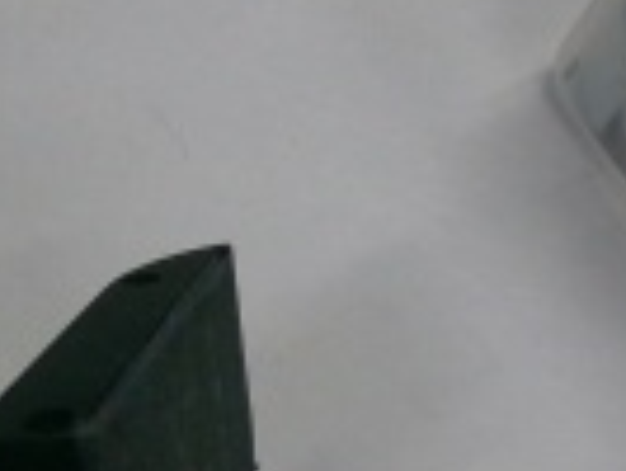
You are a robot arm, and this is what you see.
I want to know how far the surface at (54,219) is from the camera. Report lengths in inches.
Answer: 6.4 in
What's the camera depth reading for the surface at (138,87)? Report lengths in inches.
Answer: 7.2 in
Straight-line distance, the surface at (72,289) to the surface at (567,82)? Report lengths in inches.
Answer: 4.4 in
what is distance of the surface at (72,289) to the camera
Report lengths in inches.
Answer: 6.1 in
